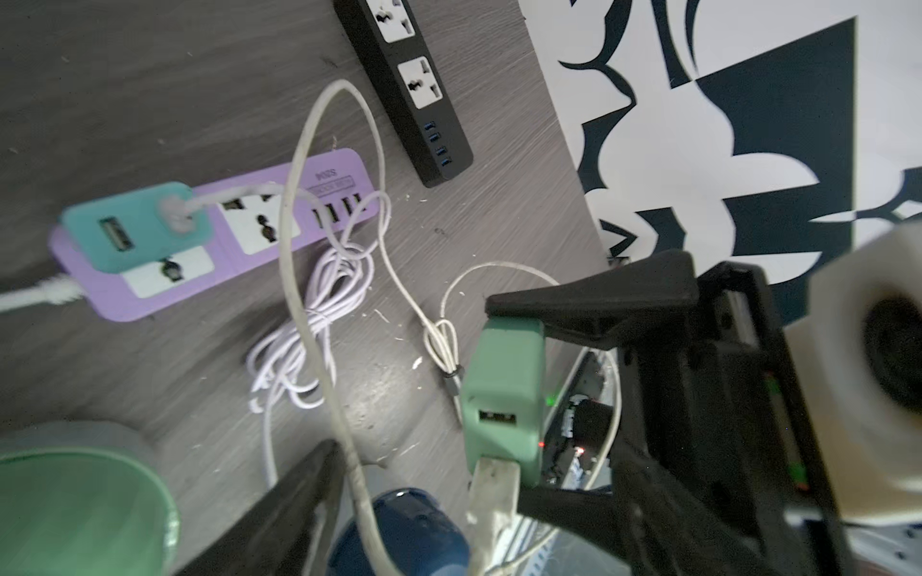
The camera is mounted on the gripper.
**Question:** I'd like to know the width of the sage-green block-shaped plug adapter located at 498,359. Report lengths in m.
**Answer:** 0.024 m.

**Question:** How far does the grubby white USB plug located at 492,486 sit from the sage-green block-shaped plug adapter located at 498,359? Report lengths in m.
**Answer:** 0.032 m.

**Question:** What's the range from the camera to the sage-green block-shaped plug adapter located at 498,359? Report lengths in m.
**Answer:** 0.099 m.

